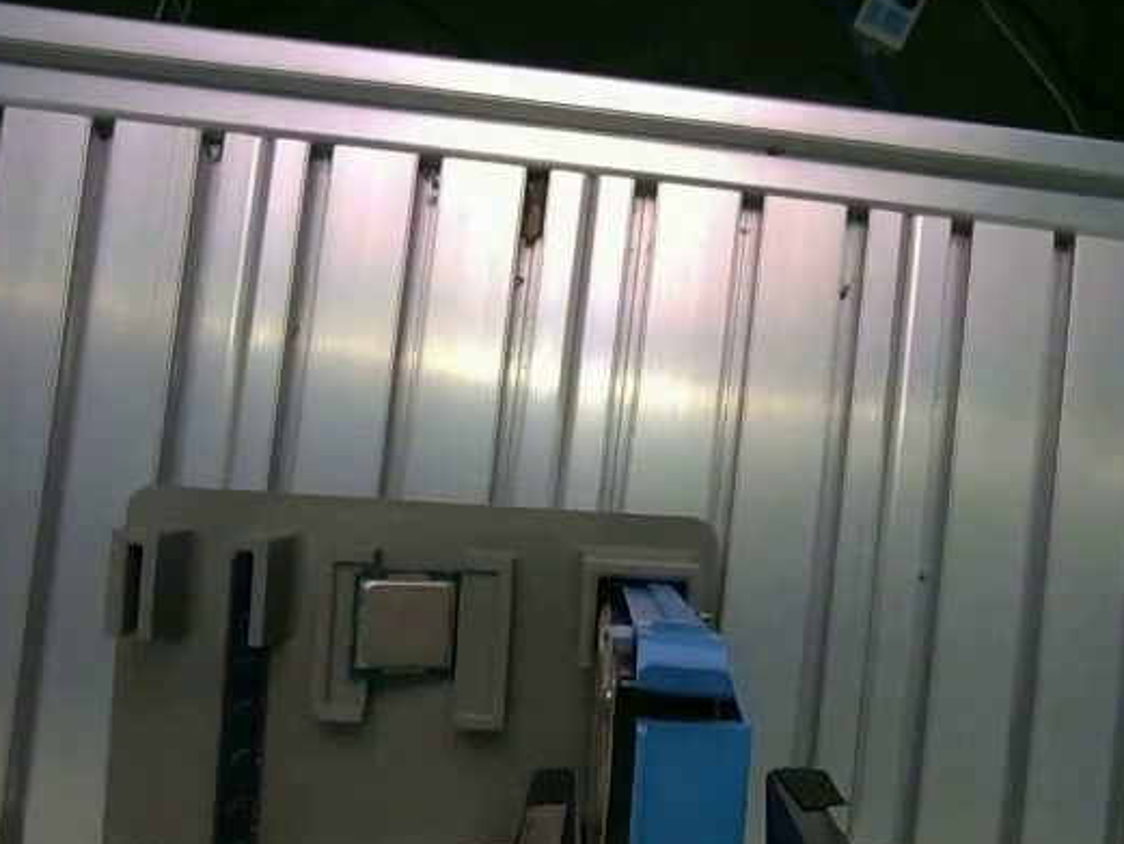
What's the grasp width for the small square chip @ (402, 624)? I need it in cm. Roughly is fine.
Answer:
3 centimetres
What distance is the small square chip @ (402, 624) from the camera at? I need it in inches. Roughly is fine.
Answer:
11 inches
